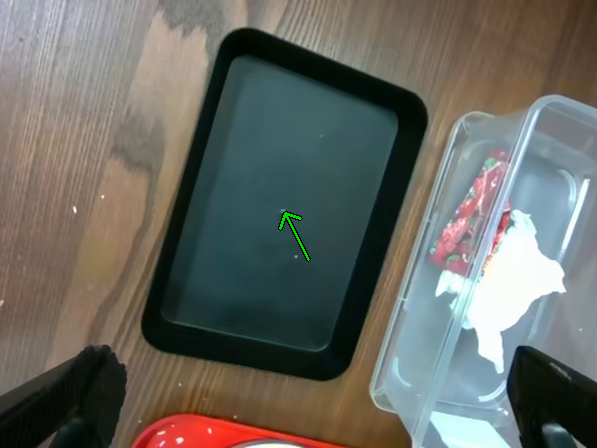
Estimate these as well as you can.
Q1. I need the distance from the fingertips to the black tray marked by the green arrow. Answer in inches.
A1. ~11.2 inches

